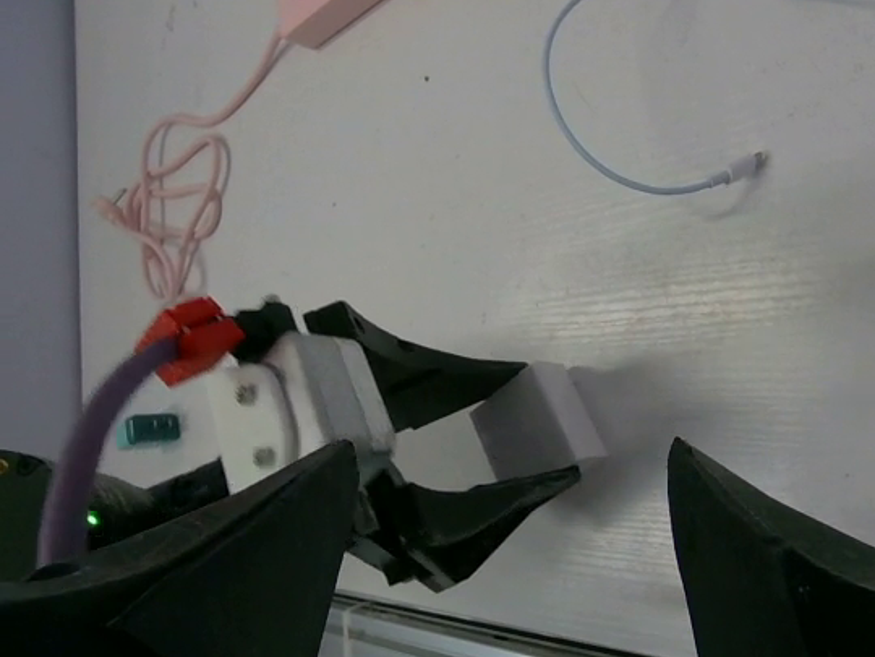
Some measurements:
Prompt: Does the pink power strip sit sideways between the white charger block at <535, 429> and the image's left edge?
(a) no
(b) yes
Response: (b) yes

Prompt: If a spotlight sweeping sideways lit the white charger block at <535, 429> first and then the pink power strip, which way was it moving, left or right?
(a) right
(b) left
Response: (b) left

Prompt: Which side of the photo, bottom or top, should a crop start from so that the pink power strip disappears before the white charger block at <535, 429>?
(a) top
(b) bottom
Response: (a) top

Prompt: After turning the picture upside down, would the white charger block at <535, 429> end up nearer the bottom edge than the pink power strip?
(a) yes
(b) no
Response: (b) no

